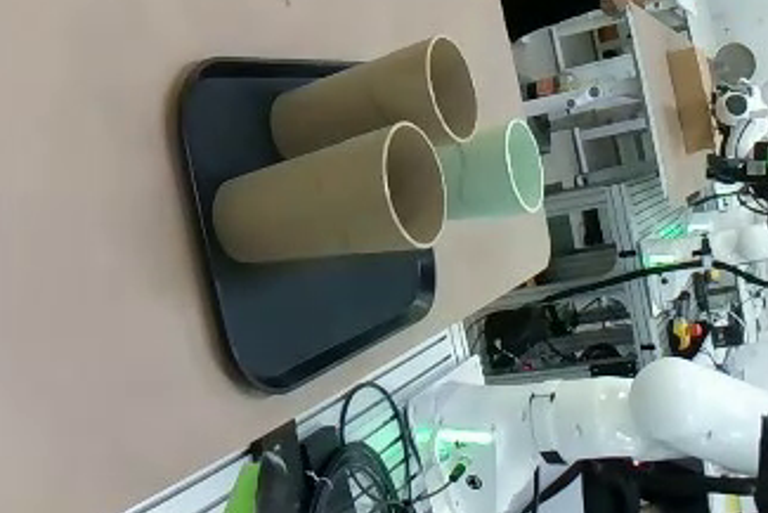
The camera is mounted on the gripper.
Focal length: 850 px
Which sits in front relative to the camera, the black tray or the tan cup at (367, 192)? Format: JSON
Answer:
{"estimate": "tan cup"}
In the real world, how wide is the tan cup at (367, 192) in cm? Format: JSON
Answer:
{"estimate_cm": 7.1}
The tan cup at (367, 192) — real length in cm? Format: JSON
Answer:
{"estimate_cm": 17.2}
